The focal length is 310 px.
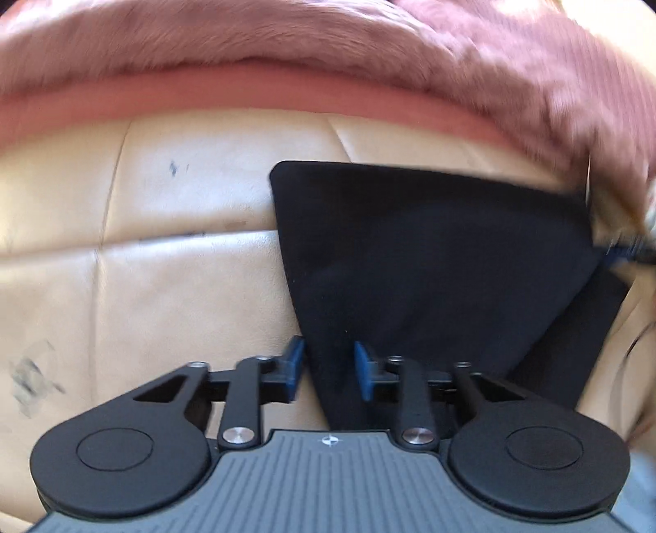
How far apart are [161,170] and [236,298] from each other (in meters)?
0.123

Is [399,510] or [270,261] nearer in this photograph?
[399,510]

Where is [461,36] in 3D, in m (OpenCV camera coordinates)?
(0.225, -0.402, 0.356)

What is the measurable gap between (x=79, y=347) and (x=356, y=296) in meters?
0.167

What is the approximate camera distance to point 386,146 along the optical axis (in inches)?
11.13

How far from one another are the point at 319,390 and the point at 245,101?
0.274 meters

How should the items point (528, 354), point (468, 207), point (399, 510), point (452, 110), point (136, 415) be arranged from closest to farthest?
point (399, 510) → point (136, 415) → point (528, 354) → point (468, 207) → point (452, 110)

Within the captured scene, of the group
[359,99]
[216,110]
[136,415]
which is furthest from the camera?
[359,99]

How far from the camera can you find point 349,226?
0.192 m

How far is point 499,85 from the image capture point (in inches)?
14.51

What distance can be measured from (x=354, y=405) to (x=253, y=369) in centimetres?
7.8

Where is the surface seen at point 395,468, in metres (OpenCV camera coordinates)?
(0.013, 0.038, 0.049)

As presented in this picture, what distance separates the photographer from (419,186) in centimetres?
21.0

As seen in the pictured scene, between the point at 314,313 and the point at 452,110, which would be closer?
the point at 314,313

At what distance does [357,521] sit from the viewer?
3.7cm

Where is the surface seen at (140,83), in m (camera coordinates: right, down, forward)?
(-0.202, -0.206, 0.230)

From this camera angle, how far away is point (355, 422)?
14.6 centimetres

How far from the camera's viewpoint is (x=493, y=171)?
33.0cm

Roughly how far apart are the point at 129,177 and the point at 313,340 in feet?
0.602

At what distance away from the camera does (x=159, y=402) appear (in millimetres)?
73

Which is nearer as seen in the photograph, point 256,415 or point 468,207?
point 256,415

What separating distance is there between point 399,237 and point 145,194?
0.181 m

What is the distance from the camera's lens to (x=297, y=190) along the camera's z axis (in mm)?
196
